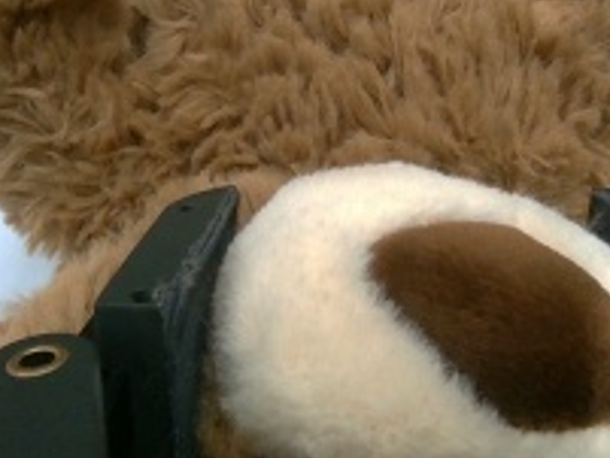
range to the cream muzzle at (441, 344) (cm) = 7.4
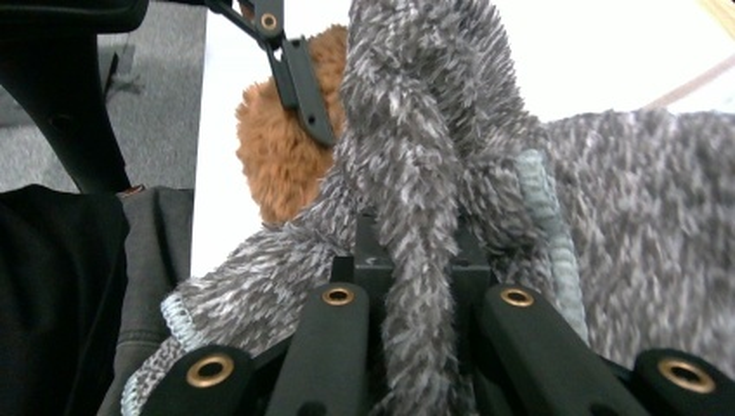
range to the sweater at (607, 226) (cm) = 9.5
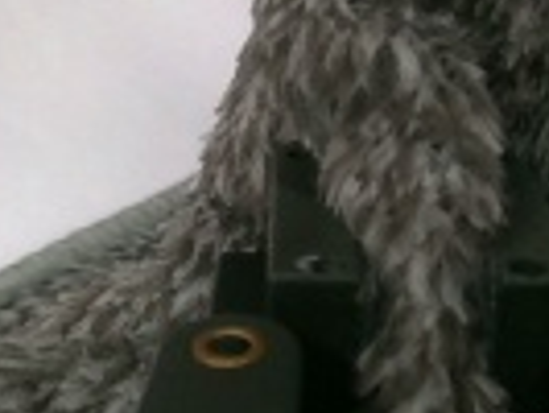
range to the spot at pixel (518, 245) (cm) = 7.9
